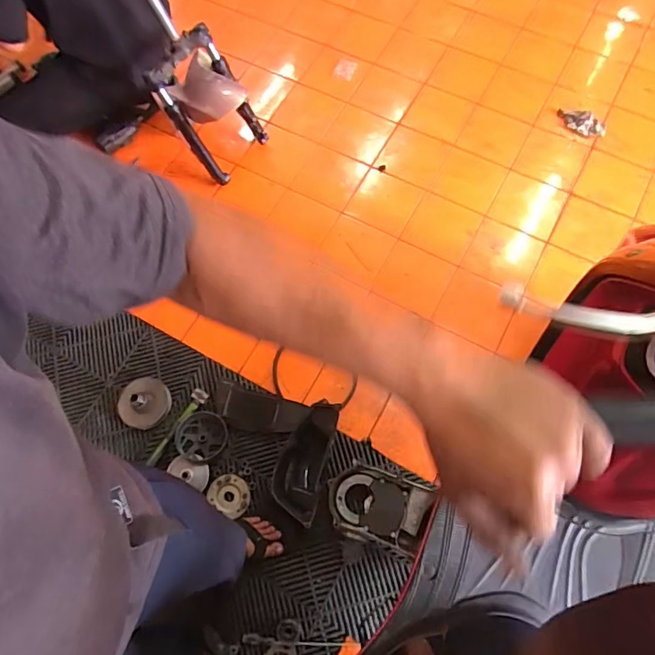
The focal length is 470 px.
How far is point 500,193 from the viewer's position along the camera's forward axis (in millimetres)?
1510

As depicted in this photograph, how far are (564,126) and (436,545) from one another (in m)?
1.413

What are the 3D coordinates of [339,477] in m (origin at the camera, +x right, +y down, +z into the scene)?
(0.031, 0.378, 1.198)

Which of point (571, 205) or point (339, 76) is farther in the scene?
point (339, 76)

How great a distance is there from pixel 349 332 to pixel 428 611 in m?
0.743

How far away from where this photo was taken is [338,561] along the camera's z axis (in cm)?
114.3

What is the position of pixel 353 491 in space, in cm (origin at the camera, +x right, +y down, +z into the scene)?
(6.4, 41.1, 118.7)

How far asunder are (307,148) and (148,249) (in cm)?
145.1

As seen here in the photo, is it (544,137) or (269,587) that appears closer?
(269,587)

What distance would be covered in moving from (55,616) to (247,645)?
0.992 m

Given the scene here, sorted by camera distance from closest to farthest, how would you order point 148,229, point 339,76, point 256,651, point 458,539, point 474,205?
1. point 148,229
2. point 458,539
3. point 256,651
4. point 474,205
5. point 339,76

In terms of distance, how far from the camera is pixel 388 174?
1.556m

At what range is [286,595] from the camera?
1.135 metres

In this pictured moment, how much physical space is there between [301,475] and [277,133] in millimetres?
1129

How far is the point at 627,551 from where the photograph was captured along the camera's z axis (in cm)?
90.3

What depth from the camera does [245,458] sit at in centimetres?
124.1

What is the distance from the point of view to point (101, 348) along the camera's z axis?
137.2 centimetres

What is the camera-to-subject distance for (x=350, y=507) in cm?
116.9

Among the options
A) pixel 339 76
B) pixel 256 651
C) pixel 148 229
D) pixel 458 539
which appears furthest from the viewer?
pixel 339 76

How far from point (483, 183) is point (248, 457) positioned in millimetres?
1117

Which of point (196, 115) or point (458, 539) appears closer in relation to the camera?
point (458, 539)

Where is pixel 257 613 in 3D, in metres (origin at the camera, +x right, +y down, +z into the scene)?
(-0.166, 0.677, 1.119)

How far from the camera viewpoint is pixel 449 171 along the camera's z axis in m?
1.556
